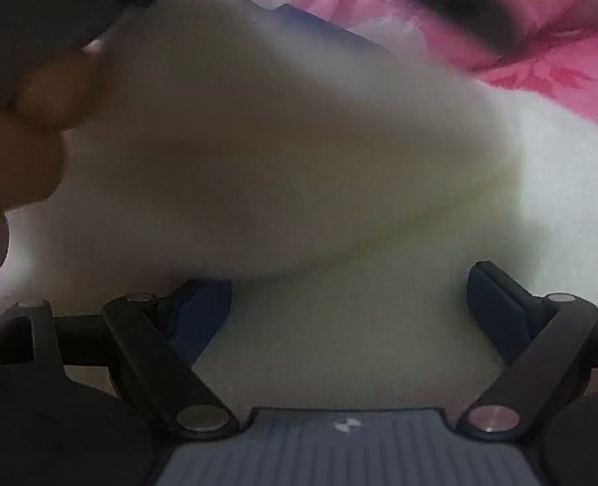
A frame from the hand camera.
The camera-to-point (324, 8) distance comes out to 416 mm.
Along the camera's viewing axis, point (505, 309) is 105 mm out.
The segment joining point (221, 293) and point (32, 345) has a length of 60 mm.
